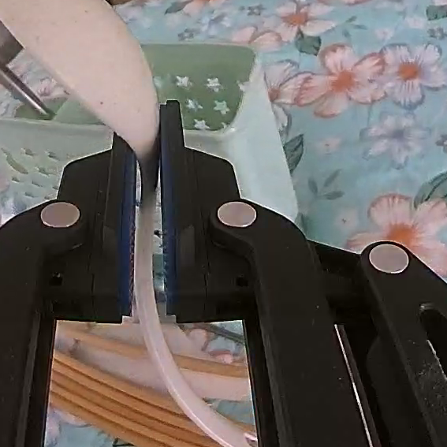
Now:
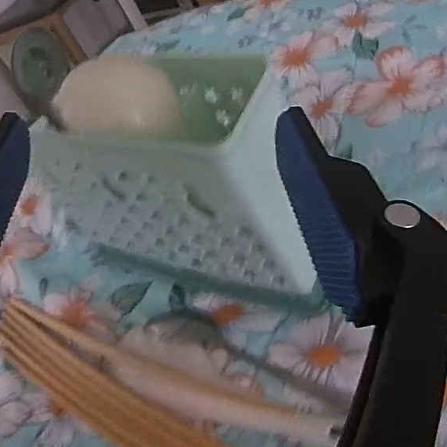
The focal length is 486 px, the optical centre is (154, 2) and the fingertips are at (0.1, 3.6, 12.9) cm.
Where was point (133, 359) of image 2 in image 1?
[109, 344]
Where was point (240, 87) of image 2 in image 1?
[217, 75]
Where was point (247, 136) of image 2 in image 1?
[249, 121]
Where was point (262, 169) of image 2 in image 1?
[264, 152]
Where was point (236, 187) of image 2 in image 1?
[240, 170]
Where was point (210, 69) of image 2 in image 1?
[198, 57]
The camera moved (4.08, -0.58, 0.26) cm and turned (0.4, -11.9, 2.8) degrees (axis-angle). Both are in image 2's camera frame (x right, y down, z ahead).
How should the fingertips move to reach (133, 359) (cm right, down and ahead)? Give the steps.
Match in image 1: (109, 344)
Lens distortion: significant, but it mostly cancels in the depth
Without the rotation = (109, 344) rotated by (-0.4, 11.9, -2.8) degrees = (227, 350)
Parallax in x = 227 - 133 = 94 px
Pixels from centre = 227 - 154 = 73 px
Depth = (focal length * move right - pixels from centre * move ahead) / parallax = (486 * 4.08 - 73 * 0.26) / 94 = (1982.88 - 18.98) / 94 = 1963.9 / 94 = 20.9 cm
Right of the camera: about -1.1 cm
Down from the camera: about 19.2 cm
Offset = (right, down, depth) - fingertips = (-1.1, 19.2, 20.9) - (0.1, 3.6, 12.9) = (-1.2, 15.6, 8.0) cm
If I closed now, would that point be between the fingertips? no
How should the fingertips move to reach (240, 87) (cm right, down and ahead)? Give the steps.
Match in image 1: (217, 75)
Lens distortion: small
Without the rotation = (217, 75) rotated by (-0.4, 11.9, -2.8) degrees = (328, 76)
Parallax in x = 328 - 240 = 88 px
Pixels from centre = 328 - 154 = 174 px
Depth = (focal length * move right - pixels from centre * move ahead) / parallax = (486 * 4.08 - 174 * 0.26) / 88 = (1982.88 - 45.24) / 88 = 1937.64 / 88 = 22.0 cm
Right of the camera = (x - centre x) * depth / focal length = (240 - 154) * 22.0 / 486 = 3.9 cm
Down from the camera = (y - centre y) * depth / focal length = (87 - 2) * 22.0 / 486 = 3.8 cm
Offset = (right, down, depth) - fingertips = (3.9, 3.8, 22.0) - (0.1, 3.6, 12.9) = (3.8, 0.2, 9.1) cm
If I closed now, would that point be between the fingertips? no
